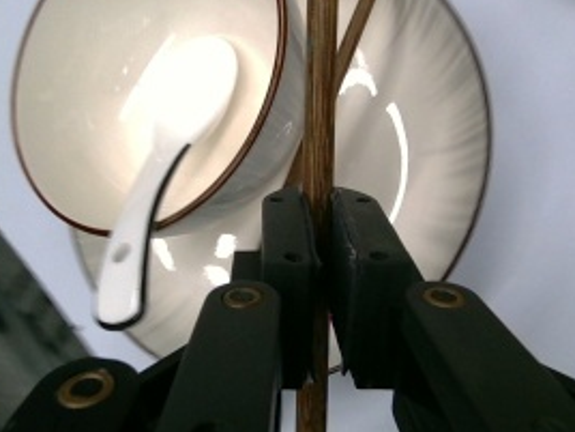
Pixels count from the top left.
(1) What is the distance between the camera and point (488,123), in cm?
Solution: 15.1 cm.
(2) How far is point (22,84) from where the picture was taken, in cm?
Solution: 17.7 cm.
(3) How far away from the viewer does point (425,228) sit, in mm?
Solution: 170 mm.
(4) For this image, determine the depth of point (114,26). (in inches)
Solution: 7.5 in.
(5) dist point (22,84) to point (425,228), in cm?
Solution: 16.1 cm.
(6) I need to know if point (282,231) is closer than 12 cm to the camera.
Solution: Yes.
